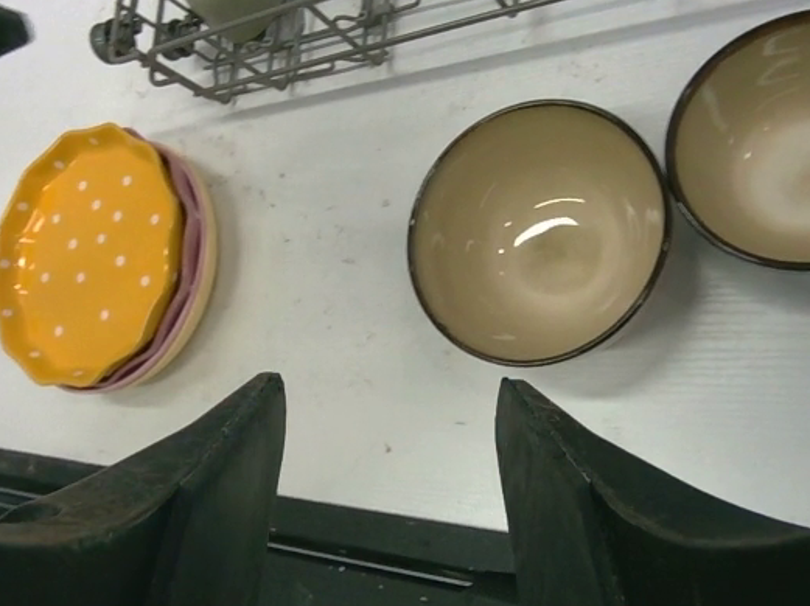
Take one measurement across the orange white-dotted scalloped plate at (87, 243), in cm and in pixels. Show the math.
Actual span ≈ 19.3 cm
Edge pixels: (73, 386), (100, 126)
Apparent span = √((100 − 73)² + (386 − 126)²) = 261 px
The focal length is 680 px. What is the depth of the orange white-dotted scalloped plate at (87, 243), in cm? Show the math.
Depth = focal length × actual span ÷ apparent span = 680 × 19.3 ÷ 261 = 50.3 cm
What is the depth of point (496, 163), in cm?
35.6
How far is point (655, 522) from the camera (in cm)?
6.9
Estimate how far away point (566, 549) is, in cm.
8.6
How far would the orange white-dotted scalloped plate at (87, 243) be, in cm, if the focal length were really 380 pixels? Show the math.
Depth = focal length × actual span ÷ apparent span = 380 × 19.3 ÷ 261 = 28.1 cm
